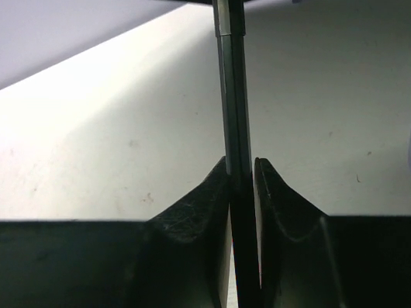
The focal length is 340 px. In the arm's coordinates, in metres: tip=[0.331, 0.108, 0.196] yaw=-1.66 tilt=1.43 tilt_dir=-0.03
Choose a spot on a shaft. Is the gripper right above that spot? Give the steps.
Shaft: pixel (231, 78)
Where the gripper would land: (339, 246)
Gap right in the picture ~ 0.020 m, after correcting for the viewing angle (in raw pixels, the point is left of the landing spot)
Gap up in the picture ~ 0.006 m
Picture right, in the arm's axes = (cos(yaw), sin(yaw)) = (cos(-1.66), sin(-1.66)) = (-0.089, -0.996)
Picture up, in the arm's axes = (-sin(yaw), cos(yaw)) = (0.996, -0.089)
Move = gap right * picture right + gap up * picture up = 0.020 * (-0.089, -0.996) + 0.006 * (0.996, -0.089) = (0.004, -0.020) m
Goal = tip + move = (0.331, 0.108) + (0.004, -0.020) = (0.335, 0.088) m
Length of the move = sqrt(0.004**2 + (-0.020)**2) = 0.02040 m
Lined up (within 0.02 m)? 0.02040 >= 0.02, so no
